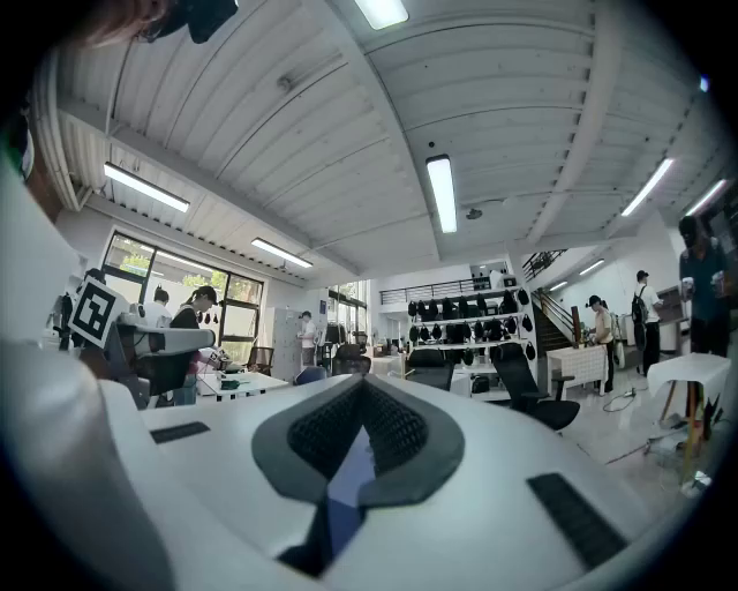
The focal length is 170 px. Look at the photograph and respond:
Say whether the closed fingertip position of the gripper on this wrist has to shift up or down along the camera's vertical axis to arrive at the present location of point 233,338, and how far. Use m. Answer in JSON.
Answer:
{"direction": "down", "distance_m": 1.065}

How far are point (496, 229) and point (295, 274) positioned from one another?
4765mm

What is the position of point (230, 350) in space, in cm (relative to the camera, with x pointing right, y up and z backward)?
(-319.8, -137.4, -329.5)

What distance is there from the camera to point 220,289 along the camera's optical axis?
3210 mm

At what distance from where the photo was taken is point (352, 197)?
2044mm

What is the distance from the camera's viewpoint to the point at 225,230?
245.4cm

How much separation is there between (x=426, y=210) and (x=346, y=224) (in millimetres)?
1216

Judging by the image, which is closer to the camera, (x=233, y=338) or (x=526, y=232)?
(x=526, y=232)

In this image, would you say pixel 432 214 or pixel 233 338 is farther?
pixel 233 338

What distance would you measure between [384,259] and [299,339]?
301.6 cm

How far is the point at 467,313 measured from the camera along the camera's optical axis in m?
2.625

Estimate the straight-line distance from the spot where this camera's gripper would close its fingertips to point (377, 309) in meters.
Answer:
6.209

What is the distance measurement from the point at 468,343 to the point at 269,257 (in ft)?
14.205

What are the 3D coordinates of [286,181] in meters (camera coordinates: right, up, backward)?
(-0.942, 1.263, -1.710)

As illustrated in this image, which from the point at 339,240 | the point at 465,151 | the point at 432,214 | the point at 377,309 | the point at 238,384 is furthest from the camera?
the point at 377,309

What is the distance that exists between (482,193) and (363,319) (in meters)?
5.084

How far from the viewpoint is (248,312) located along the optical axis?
12.513ft

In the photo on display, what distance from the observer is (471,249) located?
3.219 meters

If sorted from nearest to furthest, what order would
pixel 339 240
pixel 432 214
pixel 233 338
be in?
pixel 432 214 < pixel 339 240 < pixel 233 338

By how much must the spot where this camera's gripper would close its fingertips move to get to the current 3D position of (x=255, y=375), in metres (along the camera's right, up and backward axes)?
(-1.232, -0.878, -1.500)

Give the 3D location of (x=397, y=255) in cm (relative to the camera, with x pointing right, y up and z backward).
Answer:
(62.2, 75.7, -364.4)

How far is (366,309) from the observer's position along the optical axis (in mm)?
6094

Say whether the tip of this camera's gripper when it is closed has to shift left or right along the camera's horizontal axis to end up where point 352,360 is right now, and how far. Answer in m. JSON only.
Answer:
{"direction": "left", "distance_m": 0.165}

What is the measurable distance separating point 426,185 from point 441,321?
2.042 m

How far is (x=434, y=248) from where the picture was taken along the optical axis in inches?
115.60

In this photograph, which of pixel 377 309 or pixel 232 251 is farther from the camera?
pixel 377 309

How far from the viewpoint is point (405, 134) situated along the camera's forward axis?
123.4 centimetres
